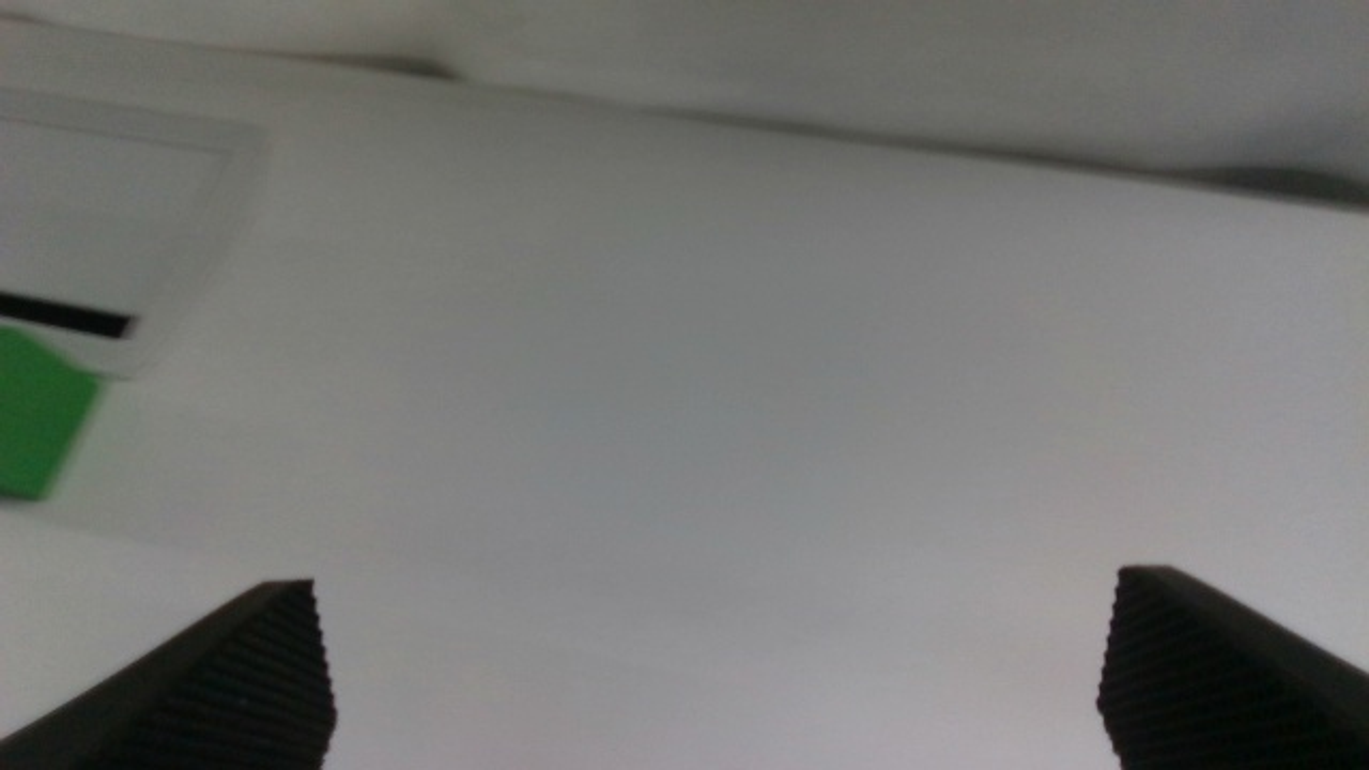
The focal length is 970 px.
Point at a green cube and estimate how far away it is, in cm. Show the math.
Position in the image: (50, 392)
Opposite edges: (50, 349), (50, 490)
Apparent size = 490 - 349 = 141 px
Real size: about 5.6 cm
Distance = focal length * real size / apparent size = 970 * 5.6 / 141 = 38.5 cm
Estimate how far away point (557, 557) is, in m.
0.364
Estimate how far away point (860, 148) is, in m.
0.432
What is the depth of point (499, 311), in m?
0.408
